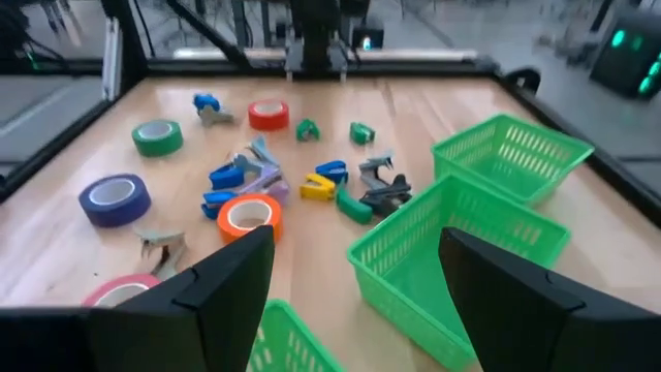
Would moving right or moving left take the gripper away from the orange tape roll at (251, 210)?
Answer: Right
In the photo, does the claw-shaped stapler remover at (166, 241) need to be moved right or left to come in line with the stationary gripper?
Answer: Right
